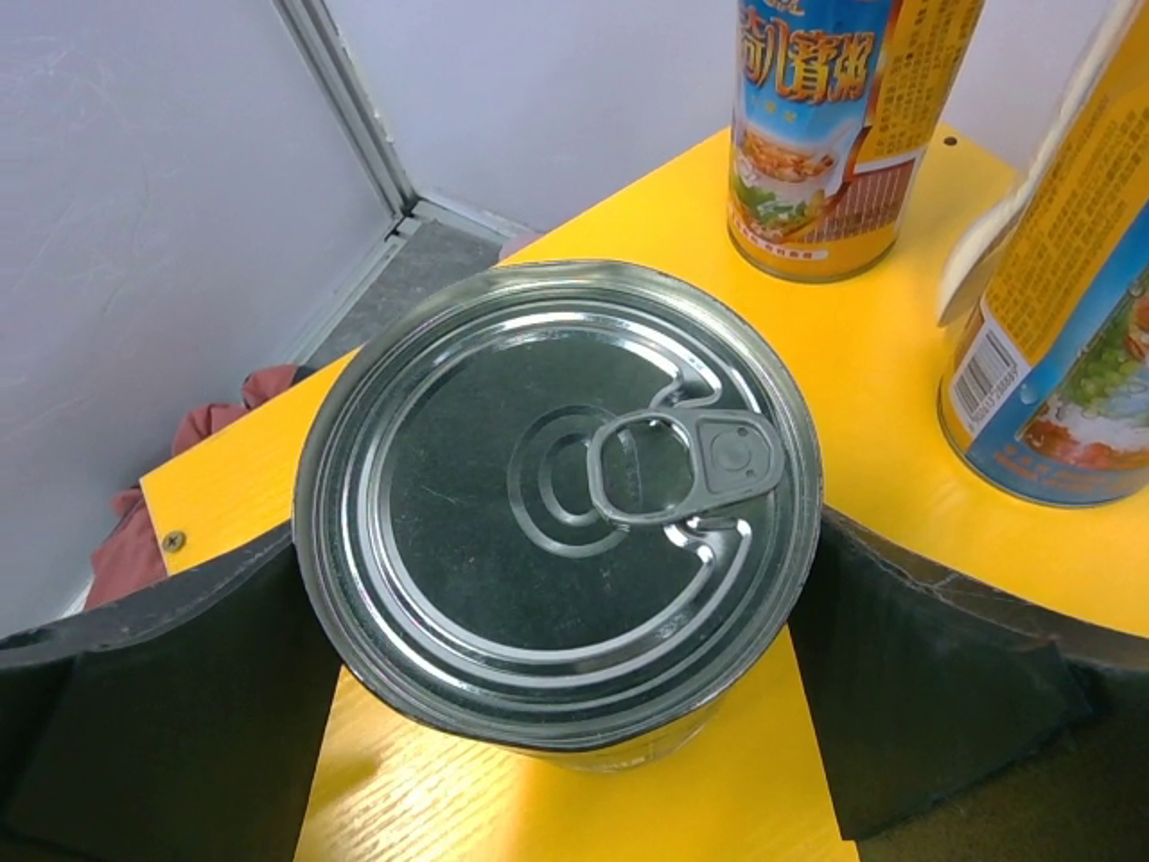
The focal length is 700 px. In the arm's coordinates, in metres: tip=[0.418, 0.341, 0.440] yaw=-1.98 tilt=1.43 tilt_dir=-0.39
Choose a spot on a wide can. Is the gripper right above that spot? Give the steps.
Wide can: pixel (844, 79)
Spot straight below the gripper: (565, 512)
Error right in the picture ≈ 0.078 m
Error up in the picture ≈ 0.114 m
Picture right, in the arm's axes = (cos(yaw), sin(yaw)) = (cos(-1.98), sin(-1.98)) = (-0.398, -0.917)
Picture up, in the arm's axes = (-sin(yaw), cos(yaw)) = (0.917, -0.398)
Move = error right × picture right + error up × picture up = 0.078 × (-0.398, -0.917) + 0.114 × (0.917, -0.398) = (0.073, -0.117) m
Target = tip + move = (0.418, 0.341) + (0.073, -0.117) = (0.491, 0.224) m
Distance to move = √(0.073² + (-0.117)²) = 0.138 m
Lined up (within 0.02 m)? 0.138 ≥ 0.02, so no
